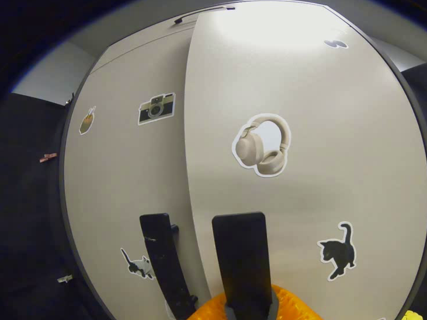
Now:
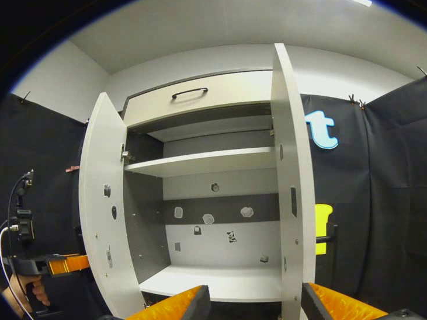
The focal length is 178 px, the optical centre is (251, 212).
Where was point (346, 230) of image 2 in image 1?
hidden
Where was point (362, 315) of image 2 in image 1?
on the gripper
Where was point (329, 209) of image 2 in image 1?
hidden
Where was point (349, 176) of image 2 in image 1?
hidden
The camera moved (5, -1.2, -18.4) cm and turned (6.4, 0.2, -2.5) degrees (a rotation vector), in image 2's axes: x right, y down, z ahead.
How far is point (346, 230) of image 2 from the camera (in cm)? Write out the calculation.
In image 1: hidden, so can't triangulate
Estimated depth ~ 72.6 cm
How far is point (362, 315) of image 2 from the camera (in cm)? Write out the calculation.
In image 1: it moves with the camera, so can't triangulate
Estimated depth ~ 7.0 cm
